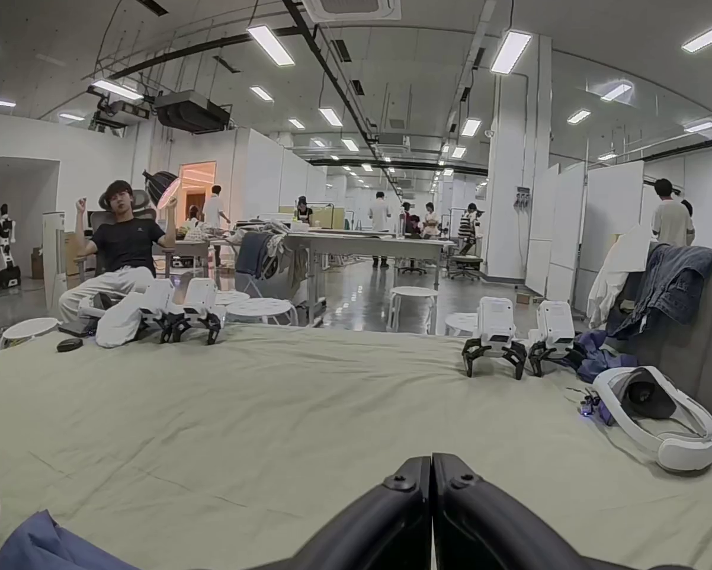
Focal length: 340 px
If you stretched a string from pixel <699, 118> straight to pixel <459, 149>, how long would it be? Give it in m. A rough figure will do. The real-world distance between pixel <699, 118> and pixel <459, 149> is approximately 6.2 m.
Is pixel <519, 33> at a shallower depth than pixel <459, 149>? yes
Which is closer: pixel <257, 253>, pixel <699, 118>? Of the two, pixel <257, 253> and pixel <699, 118>, the one nearest the camera is pixel <257, 253>.
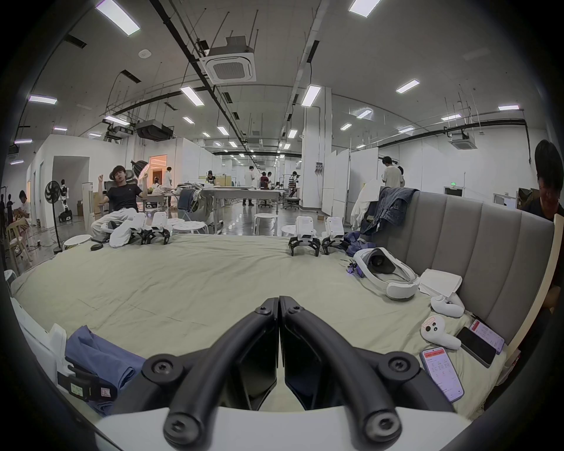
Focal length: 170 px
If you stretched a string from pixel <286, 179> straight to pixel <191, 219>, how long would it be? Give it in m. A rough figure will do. The real-world distance between pixel <286, 179> and pixel <191, 219> is approximately 5.2 m.
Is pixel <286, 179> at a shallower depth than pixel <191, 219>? no
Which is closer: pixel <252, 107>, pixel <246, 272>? Of the two, pixel <252, 107> and pixel <246, 272>, the one nearest the camera is pixel <246, 272>.
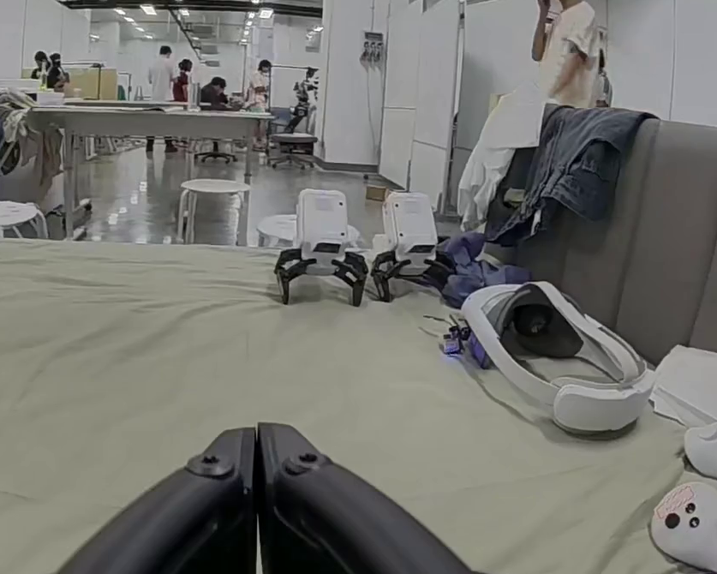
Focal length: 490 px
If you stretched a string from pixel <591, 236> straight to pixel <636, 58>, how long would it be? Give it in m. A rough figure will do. The real-world distance between pixel <591, 236> and pixel <636, 58> is approximately 7.7 m.
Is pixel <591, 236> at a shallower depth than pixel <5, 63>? yes
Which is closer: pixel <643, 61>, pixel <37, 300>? Of the two, pixel <643, 61> and pixel <37, 300>, the one nearest the camera is pixel <37, 300>.
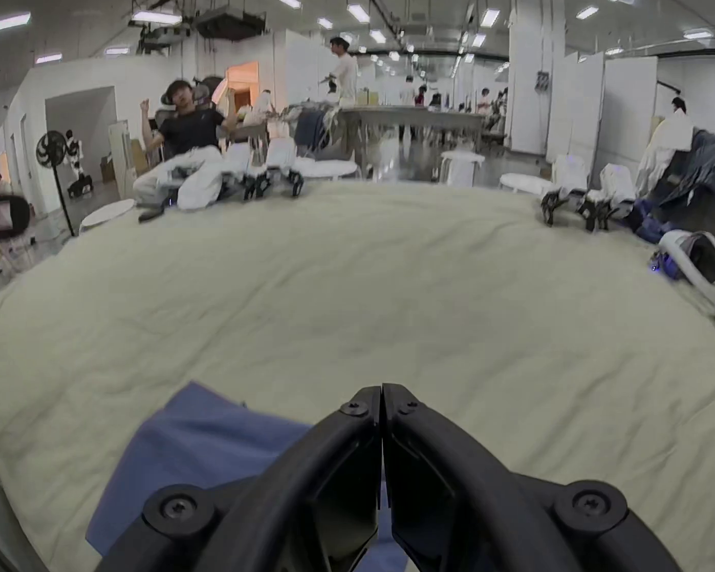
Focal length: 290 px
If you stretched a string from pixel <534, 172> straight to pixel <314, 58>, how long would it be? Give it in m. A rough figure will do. The real-world distance between pixel <534, 172> and pixel <314, 58> is approximately 5.9 m.
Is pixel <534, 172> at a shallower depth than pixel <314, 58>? yes
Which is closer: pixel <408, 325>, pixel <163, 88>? Of the two, pixel <408, 325> and pixel <163, 88>, the one nearest the camera is pixel <408, 325>.
